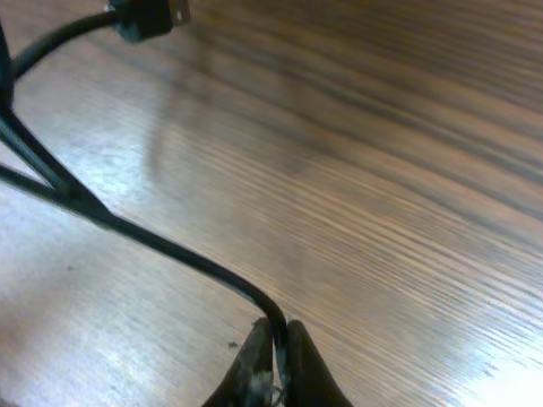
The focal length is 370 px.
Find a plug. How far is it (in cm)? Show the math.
Position in the image: (149, 18)
Edge pixels: (120, 21), (188, 21)
Size in pixels = 188 − 120 = 68 px
True size ≈ 2.6 cm
Distance = focal length × true size ÷ size in pixels = 370 × 2.6 ÷ 68 = 14.1 cm
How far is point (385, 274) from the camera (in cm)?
13.7
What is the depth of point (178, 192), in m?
0.169
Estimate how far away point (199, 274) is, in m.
0.176
